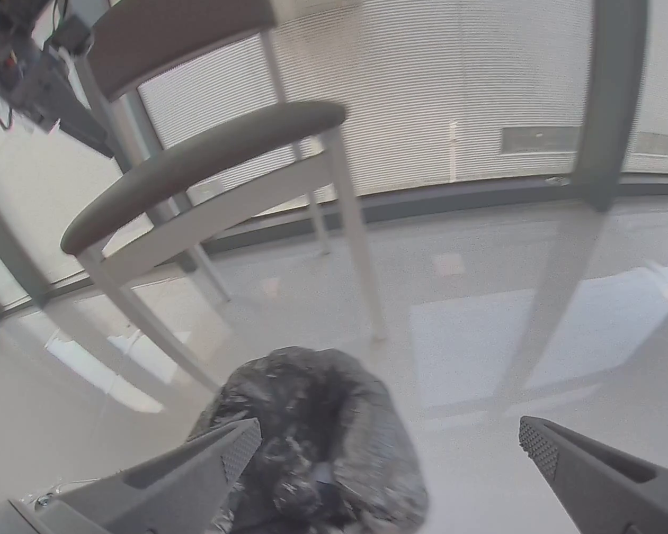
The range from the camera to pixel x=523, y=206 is 77.9 centimetres.
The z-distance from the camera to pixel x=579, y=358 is 38.2 centimetres.
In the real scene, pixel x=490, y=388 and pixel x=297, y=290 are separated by 54.8 centimetres, point to point.
